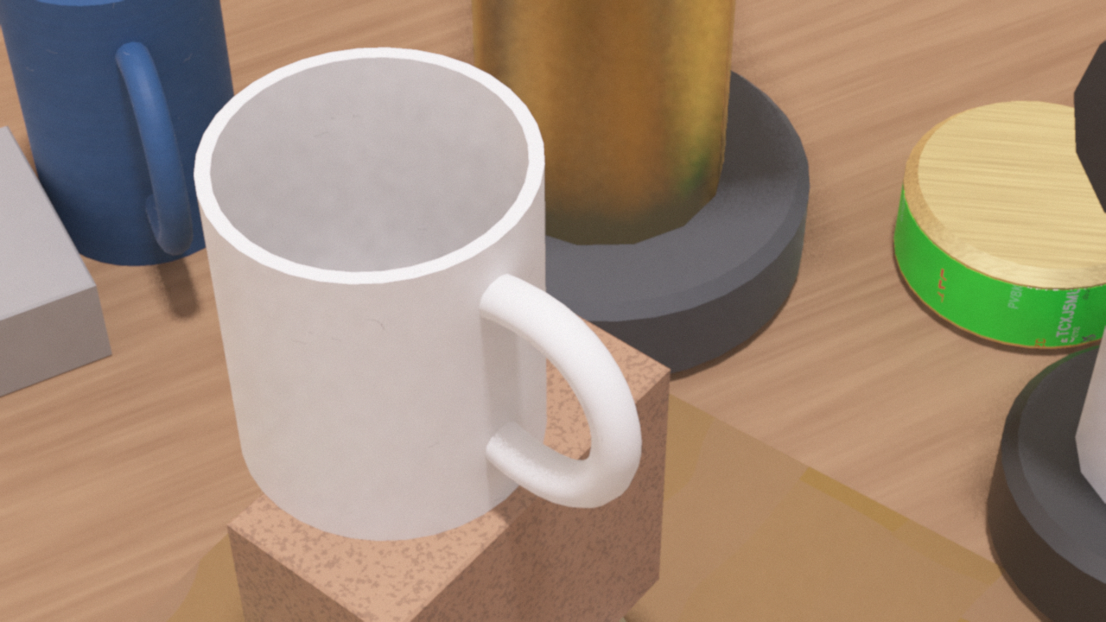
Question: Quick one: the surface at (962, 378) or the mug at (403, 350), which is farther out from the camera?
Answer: the surface at (962, 378)

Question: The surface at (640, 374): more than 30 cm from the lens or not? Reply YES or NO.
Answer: YES

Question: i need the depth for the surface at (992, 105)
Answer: 68.2 cm

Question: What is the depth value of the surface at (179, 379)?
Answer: 64.8 cm

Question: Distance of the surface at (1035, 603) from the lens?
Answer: 58.1 cm

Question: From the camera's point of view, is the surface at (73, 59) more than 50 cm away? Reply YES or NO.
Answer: YES

